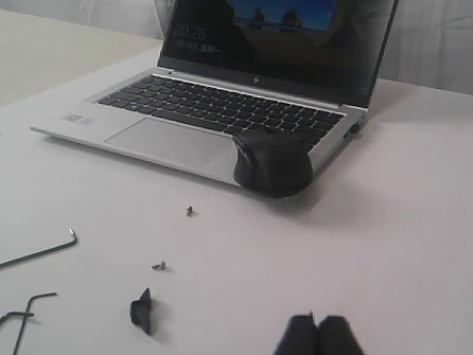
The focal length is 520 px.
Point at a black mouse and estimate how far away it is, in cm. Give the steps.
Pixel: (273, 162)
Edges: (235, 164), (311, 164)
Size in pixels = 311 − 235 = 76 px
True size ≈ 6.7 cm
Distance = focal length × true size ÷ size in pixels = 520 × 6.7 ÷ 76 = 45.8 cm
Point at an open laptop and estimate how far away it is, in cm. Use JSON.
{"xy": [239, 100], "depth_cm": 61.8}
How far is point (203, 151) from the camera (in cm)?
52.0
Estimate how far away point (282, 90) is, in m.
0.636
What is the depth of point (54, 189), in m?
0.470
